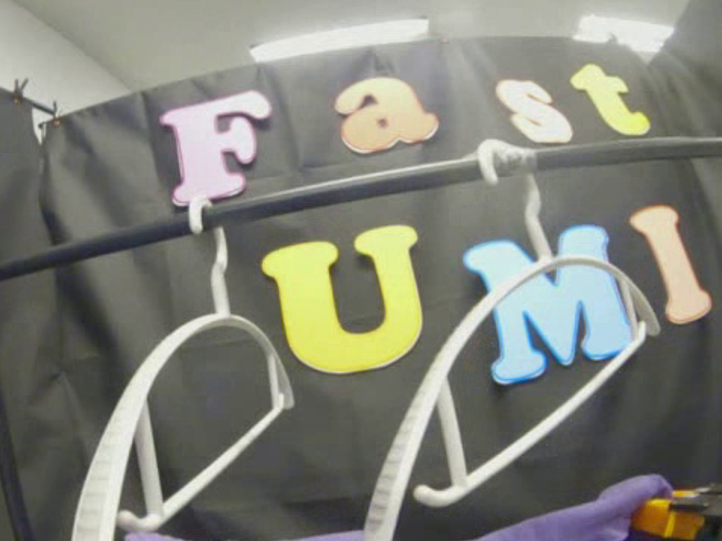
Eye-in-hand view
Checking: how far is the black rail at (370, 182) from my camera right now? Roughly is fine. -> 33cm
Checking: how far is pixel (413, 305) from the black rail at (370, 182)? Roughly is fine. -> 64cm
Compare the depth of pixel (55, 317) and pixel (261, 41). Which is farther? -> pixel (261, 41)
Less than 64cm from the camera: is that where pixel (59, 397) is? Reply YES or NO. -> NO
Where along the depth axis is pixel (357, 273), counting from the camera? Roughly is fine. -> 98cm
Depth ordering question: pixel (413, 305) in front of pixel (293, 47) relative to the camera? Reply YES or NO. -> YES
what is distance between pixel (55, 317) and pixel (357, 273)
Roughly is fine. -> 69cm
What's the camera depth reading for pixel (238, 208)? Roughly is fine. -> 33cm
